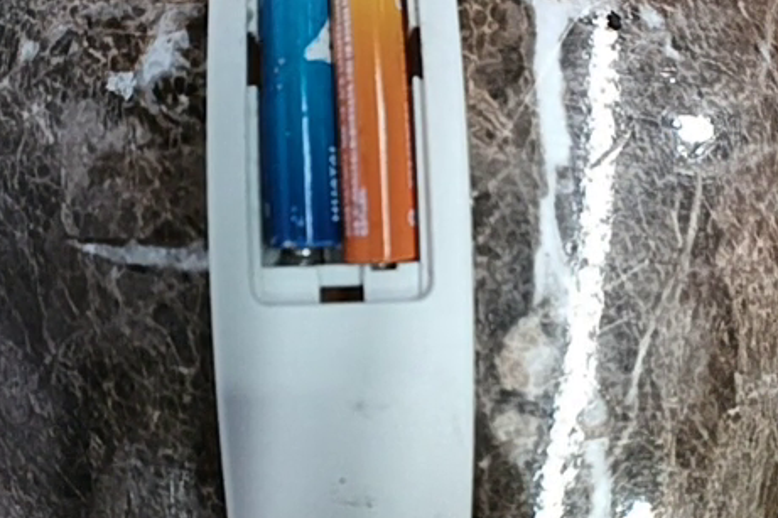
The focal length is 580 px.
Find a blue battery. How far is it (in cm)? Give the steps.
Pixel: (299, 134)
Edge pixels: (260, 106), (334, 103)
Size in pixels = √((334 - 260)² + (106 - 103)²) = 74 px
Actual size ≈ 1.0 cm
Depth = focal length × actual size / size in pixels = 580 × 1.0 / 74 = 7.8 cm
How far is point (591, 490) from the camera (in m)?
0.09
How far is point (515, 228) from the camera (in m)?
0.09
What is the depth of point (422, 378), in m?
0.07
